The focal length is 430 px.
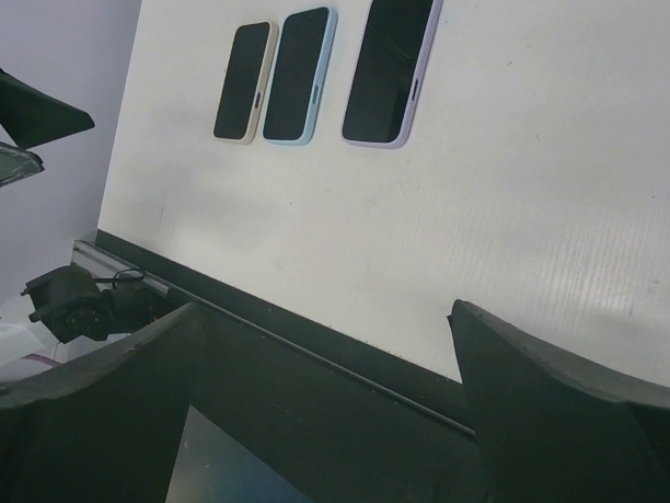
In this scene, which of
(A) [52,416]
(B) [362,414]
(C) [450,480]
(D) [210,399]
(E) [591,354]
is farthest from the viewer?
(D) [210,399]

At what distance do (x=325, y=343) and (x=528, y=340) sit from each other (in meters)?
0.34

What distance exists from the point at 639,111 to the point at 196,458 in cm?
57.3

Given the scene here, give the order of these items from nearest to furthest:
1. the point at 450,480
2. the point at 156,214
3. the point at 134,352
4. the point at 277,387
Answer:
the point at 134,352, the point at 450,480, the point at 277,387, the point at 156,214

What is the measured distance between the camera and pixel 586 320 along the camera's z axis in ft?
0.96

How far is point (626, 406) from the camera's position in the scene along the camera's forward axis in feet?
0.20

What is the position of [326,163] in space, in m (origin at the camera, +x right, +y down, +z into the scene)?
(-0.009, -0.091, 0.448)

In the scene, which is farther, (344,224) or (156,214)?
(156,214)

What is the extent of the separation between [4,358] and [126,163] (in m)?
0.36

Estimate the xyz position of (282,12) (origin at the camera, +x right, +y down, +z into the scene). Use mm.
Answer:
(-62, -285, 510)

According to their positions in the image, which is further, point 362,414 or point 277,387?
point 277,387

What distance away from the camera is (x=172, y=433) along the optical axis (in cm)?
11.6

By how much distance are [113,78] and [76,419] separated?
0.91 meters

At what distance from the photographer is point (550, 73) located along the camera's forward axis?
1.058 feet

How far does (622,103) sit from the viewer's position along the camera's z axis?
0.29m

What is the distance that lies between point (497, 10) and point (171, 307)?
51.2 centimetres

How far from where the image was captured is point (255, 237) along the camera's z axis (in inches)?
19.90

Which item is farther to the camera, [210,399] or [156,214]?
[156,214]

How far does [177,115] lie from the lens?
0.64 metres

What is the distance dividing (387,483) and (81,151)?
0.79 meters

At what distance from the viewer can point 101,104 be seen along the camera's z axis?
2.660 ft

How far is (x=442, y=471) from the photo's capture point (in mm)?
338

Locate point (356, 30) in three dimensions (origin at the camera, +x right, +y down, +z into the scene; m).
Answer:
(0.022, -0.228, 0.441)
